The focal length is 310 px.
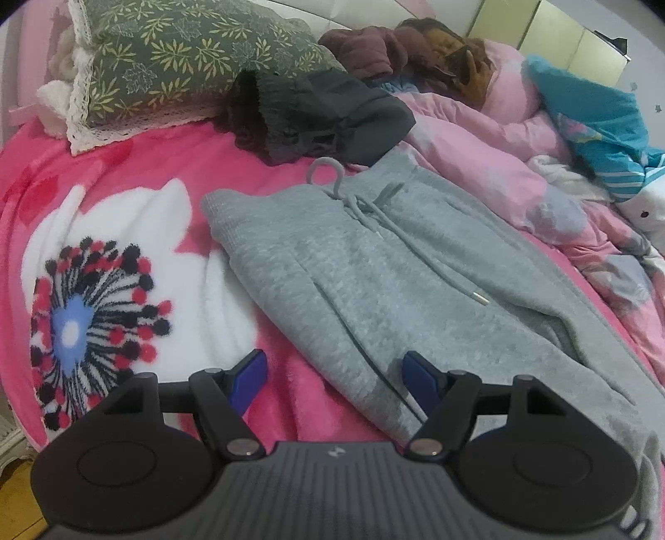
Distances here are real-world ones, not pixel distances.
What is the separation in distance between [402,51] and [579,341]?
2.414ft

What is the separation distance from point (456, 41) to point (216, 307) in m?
0.952

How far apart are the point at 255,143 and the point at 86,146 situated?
0.194 m

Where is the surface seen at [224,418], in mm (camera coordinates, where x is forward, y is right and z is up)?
(72, -28, -34)

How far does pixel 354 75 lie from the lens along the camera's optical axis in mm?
558

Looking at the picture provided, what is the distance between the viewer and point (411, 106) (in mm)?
579

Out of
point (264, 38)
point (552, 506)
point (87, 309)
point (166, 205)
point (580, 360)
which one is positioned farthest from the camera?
point (264, 38)

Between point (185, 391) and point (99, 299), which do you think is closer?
point (185, 391)

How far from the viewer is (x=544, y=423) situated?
0.198 feet

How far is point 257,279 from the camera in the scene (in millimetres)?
170

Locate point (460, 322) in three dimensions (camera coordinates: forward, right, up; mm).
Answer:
(224, 96, -28)

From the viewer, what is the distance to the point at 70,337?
0.410ft

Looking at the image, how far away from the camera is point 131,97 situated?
22.3 centimetres

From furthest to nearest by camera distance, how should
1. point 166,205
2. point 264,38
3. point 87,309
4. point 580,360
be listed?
point 264,38, point 580,360, point 166,205, point 87,309

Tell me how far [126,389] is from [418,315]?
7.22 inches

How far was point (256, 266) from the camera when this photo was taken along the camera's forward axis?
6.79 inches

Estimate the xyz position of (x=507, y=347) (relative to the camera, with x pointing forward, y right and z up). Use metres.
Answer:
(0.225, 0.141, -0.051)

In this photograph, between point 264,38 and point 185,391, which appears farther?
point 264,38

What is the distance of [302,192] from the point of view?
10.25 inches

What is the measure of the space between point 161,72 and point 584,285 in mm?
748

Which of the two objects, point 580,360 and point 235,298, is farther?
point 580,360

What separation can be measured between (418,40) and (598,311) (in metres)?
0.785

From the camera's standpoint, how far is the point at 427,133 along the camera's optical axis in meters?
0.434
